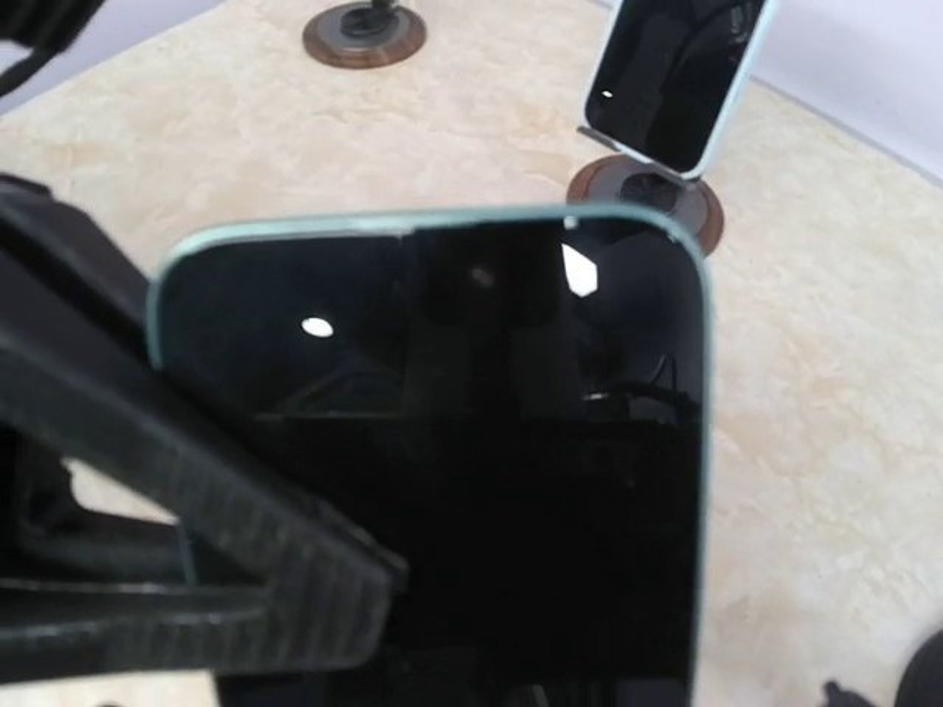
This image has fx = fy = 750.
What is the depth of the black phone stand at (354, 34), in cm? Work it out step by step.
Actual size ≈ 9.4 cm
Endpoints: (302, 34), (426, 34)
Size in the image = 426 - 302 = 124 px
Distance = focal length × actual size / size in the image = 750 × 9.4 / 124 = 56.9 cm
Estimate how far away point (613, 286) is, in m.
0.088
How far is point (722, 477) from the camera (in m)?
0.333
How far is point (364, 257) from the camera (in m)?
0.087
